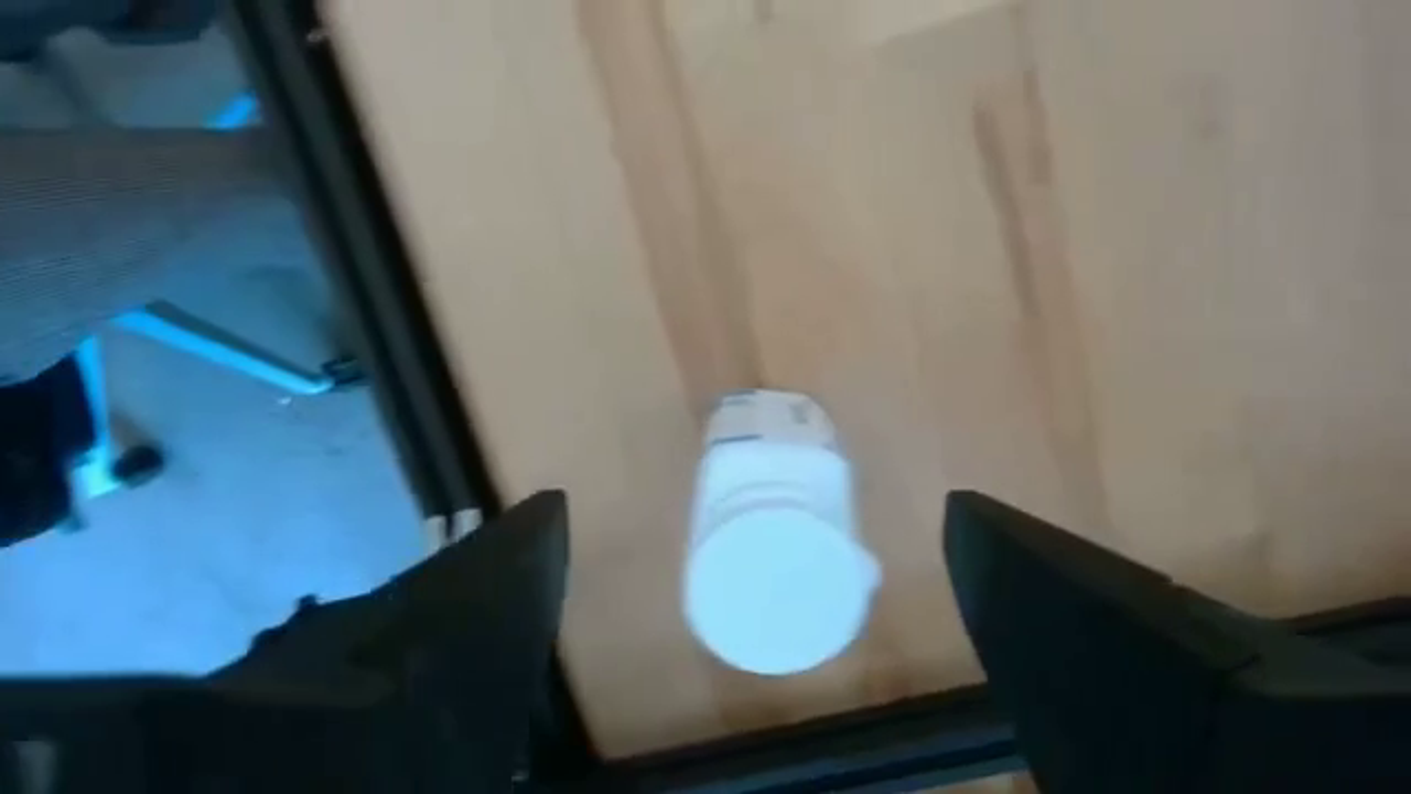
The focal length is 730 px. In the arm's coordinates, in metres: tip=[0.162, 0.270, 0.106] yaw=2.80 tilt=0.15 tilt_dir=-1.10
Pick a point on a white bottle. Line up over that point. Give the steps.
White bottle: pixel (781, 565)
Where the gripper would land: (779, 355)
Offset right in the picture ≈ 0.003 m
Offset up in the picture ≈ -0.026 m
Picture right, in the arm's axes = (cos(yaw), sin(yaw)) = (cos(2.80), sin(2.80)) = (-0.942, 0.335)
Picture up, in the arm's axes = (-sin(yaw), cos(yaw)) = (-0.335, -0.942)
Move = offset right × picture right + offset up × picture up = 0.003 × (-0.942, 0.335) + (-0.026) × (-0.335, -0.942) = (0.006, 0.025) m
Target = tip + move = (0.162, 0.270) + (0.006, 0.025) = (0.168, 0.295) m
Length of the move = √(0.006² + 0.025²) = 0.026 m
Lined up to begin with (within 0.02 m)? 0.026 ≥ 0.02, so no
